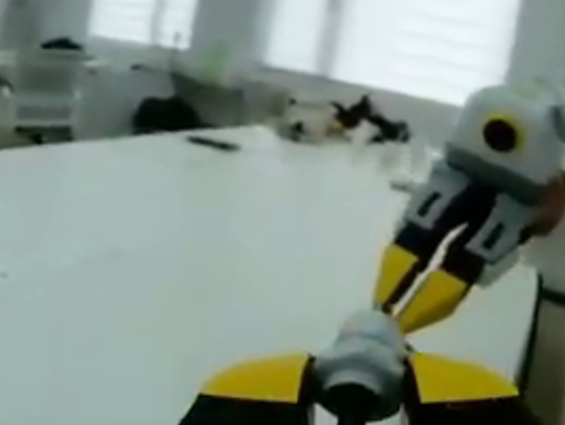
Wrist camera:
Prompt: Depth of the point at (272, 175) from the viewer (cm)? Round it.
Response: The camera is 122 cm from the point at (272, 175).

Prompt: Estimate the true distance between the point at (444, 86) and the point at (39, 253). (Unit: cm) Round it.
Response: It comes to 226 cm.

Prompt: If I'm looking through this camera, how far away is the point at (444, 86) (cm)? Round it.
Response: Looks like 232 cm.

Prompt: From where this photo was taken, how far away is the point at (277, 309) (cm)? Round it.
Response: Its depth is about 61 cm.

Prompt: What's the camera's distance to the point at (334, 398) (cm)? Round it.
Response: Maybe 10 cm.

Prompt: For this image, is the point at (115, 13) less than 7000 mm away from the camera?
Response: Yes.

